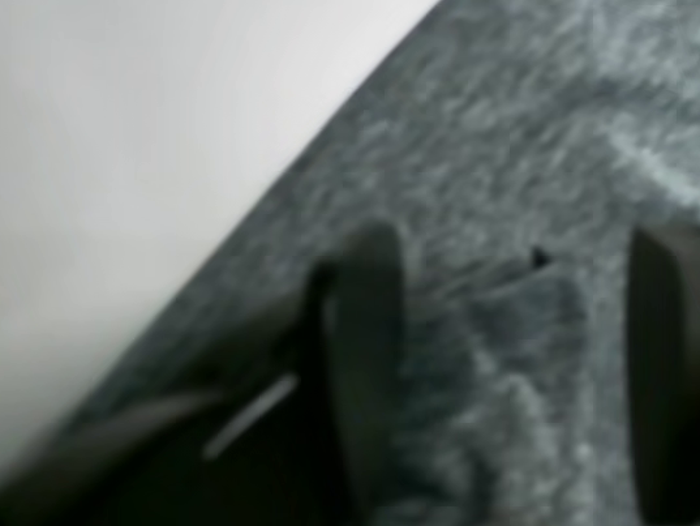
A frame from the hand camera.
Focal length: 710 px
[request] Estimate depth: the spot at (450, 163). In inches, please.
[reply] 6.1 in
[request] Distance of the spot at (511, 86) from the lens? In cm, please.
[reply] 16.3 cm
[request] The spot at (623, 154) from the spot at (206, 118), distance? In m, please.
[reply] 0.091 m
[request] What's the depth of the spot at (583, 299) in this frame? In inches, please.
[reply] 5.9 in
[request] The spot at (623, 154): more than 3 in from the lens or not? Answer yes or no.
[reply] yes
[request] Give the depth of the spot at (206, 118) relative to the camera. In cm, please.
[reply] 14.6 cm
